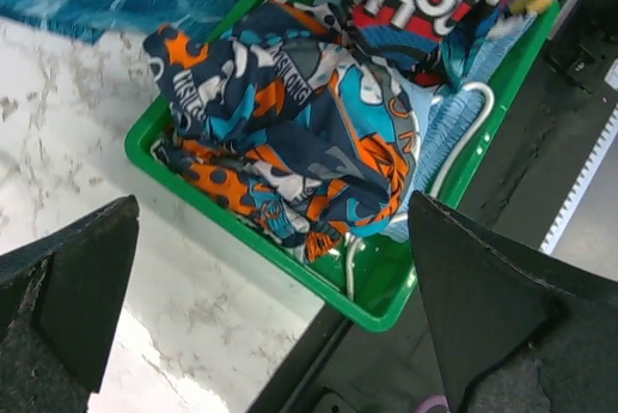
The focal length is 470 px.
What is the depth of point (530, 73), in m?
0.51
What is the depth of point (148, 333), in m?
0.37
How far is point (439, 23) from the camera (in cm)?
30.5
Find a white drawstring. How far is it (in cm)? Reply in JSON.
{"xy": [481, 119], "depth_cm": 41.8}
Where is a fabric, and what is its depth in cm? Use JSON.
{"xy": [298, 134], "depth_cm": 33.2}
